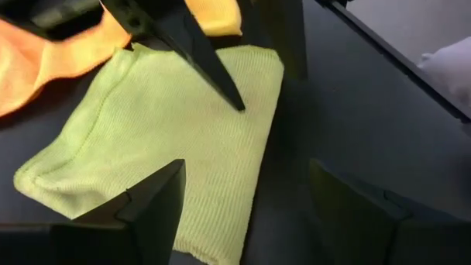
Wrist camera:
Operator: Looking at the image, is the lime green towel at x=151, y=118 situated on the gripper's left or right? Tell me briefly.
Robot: My answer: left.
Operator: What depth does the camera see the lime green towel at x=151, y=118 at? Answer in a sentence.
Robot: The lime green towel at x=151, y=118 sits about 0.192 m away.
